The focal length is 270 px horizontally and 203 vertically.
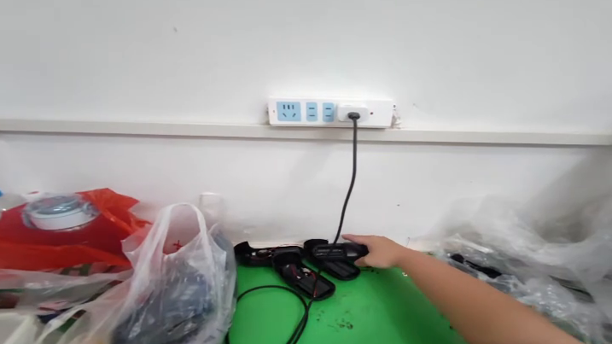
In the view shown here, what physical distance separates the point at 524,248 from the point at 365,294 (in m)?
0.288

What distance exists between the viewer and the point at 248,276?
0.488 metres

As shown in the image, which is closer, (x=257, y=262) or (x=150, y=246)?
(x=150, y=246)

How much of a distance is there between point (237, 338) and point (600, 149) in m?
0.744

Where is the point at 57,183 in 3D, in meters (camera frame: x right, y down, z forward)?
(-0.485, 0.036, 0.589)

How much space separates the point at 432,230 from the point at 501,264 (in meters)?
0.152

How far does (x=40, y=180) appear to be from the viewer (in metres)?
0.597

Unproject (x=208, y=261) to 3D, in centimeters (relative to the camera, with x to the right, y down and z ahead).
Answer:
(-14.1, 17.6, 38.8)

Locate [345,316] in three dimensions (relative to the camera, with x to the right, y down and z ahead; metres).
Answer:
(0.064, 0.307, 0.383)

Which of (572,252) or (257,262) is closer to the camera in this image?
(572,252)

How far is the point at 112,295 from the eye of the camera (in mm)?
361

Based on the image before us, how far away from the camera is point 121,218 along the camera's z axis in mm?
415

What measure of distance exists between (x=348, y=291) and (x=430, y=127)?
1.301 feet

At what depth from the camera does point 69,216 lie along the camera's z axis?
416 mm

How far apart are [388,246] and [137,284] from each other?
0.364 metres

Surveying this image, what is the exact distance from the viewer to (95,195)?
0.435 meters

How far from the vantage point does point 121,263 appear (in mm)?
393

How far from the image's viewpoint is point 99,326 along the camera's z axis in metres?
0.288

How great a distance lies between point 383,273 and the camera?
48.7 cm

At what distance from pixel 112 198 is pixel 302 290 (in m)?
0.350
